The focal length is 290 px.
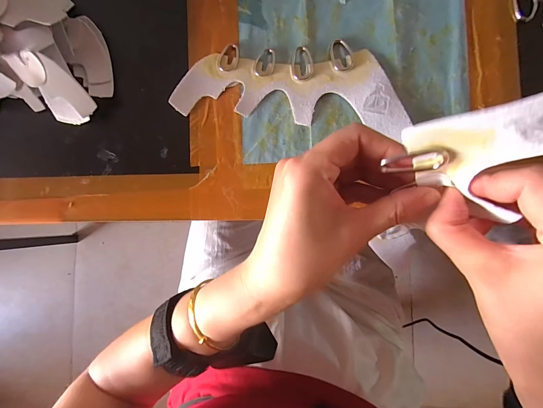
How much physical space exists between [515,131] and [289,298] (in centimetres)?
13.8

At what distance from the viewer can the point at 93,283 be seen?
1.084m

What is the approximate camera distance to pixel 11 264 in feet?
3.415

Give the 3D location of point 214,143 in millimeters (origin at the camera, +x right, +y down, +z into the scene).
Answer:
(-55, -58, 273)

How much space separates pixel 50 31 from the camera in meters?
0.254

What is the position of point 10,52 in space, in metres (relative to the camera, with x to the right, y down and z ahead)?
(-0.230, -0.133, 0.252)

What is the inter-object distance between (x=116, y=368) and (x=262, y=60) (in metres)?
0.299

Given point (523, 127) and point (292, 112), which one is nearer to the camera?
point (523, 127)

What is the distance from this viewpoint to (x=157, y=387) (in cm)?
23.8

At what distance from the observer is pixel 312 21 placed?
26.9 centimetres

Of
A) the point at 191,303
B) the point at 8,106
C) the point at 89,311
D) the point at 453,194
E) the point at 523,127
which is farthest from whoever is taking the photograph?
the point at 89,311

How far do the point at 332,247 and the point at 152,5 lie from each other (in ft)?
0.978

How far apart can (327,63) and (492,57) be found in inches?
5.62

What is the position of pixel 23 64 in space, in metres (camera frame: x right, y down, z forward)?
(-0.222, -0.125, 0.256)

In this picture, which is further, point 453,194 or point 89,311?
point 89,311

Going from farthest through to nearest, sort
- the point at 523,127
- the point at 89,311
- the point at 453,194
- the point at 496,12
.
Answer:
the point at 89,311 > the point at 496,12 > the point at 453,194 > the point at 523,127

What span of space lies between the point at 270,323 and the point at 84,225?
100.9cm

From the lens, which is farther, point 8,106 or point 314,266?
point 8,106

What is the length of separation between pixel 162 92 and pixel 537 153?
0.283 meters

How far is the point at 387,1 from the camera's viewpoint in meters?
0.261

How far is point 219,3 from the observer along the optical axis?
0.280 metres

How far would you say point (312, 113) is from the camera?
26.2 cm

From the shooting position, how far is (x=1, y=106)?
295 millimetres
